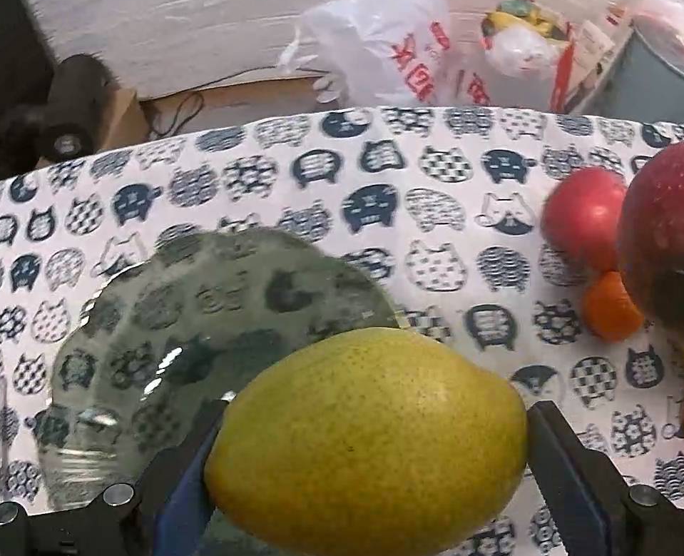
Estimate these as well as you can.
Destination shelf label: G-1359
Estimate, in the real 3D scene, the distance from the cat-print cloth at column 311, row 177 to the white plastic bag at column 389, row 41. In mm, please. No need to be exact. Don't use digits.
Four hundred forty-four millimetres
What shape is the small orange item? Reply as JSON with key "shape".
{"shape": "round"}
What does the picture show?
A gripper holds a yellow-green fruit above a table with a patterned cloth, a clear plate and some other fruit.
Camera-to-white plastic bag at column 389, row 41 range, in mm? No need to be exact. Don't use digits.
Six hundred twenty-seven millimetres
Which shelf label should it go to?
Shelf G-1359
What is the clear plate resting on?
The clear plate is on the patterned tablecloth.
